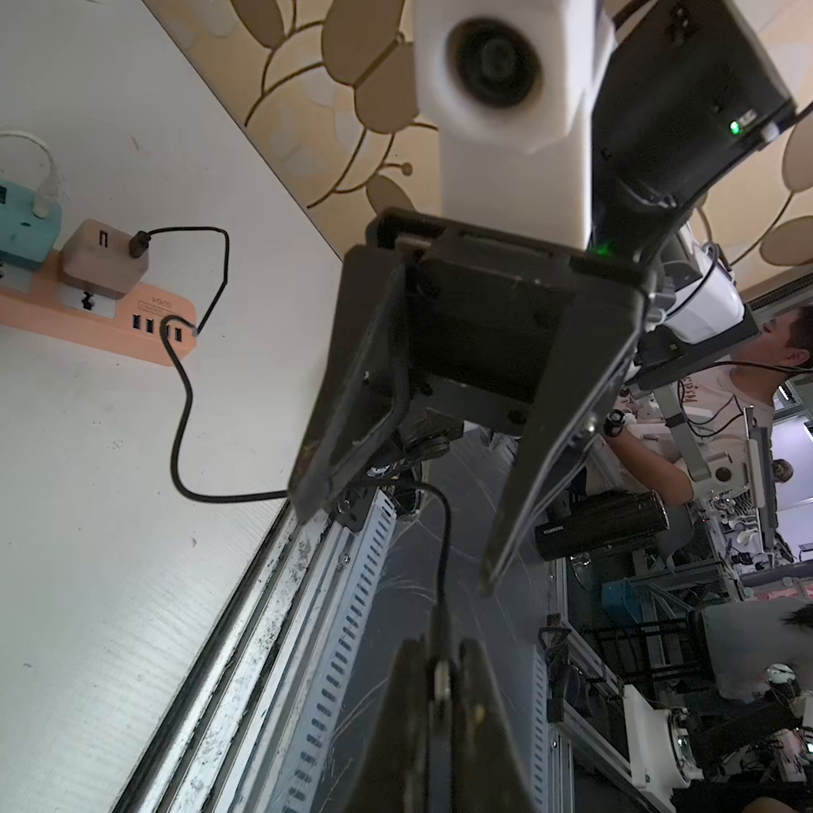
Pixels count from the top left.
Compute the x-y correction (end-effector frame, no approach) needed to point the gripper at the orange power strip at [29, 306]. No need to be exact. left 27 centimeters; up 1 centimeter
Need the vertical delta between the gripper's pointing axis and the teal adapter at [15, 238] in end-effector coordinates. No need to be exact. up 5 centimeters
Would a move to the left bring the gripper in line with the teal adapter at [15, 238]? yes
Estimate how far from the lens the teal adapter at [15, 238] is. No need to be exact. 28 centimeters
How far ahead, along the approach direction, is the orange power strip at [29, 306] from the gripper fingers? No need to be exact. 23 centimeters
